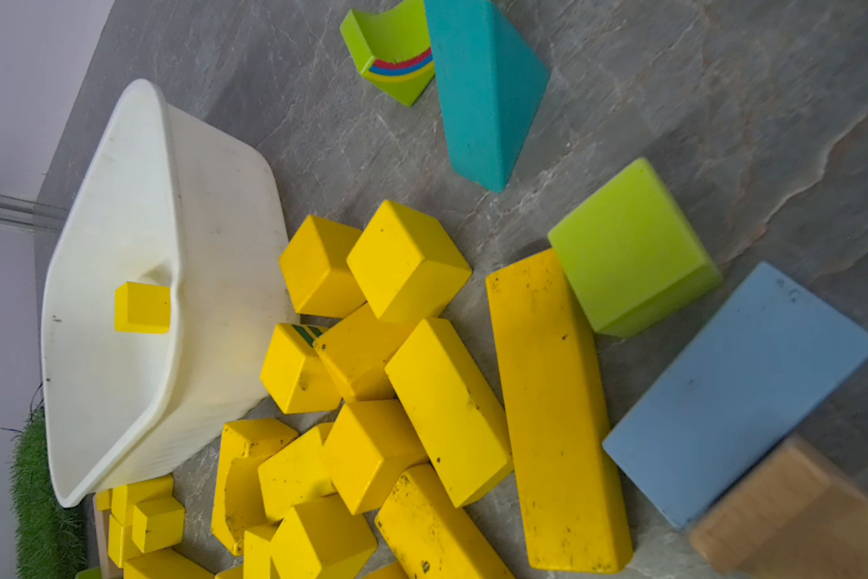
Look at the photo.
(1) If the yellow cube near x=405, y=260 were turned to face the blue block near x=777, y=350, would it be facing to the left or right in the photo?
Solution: right
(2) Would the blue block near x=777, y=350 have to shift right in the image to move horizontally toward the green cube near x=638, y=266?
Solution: no
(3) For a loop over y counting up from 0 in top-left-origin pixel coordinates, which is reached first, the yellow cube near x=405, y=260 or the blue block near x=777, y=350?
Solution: the yellow cube
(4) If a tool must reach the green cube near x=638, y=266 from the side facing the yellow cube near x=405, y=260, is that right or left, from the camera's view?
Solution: left
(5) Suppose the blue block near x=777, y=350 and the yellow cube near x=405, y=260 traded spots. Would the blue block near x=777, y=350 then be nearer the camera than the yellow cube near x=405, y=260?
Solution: no
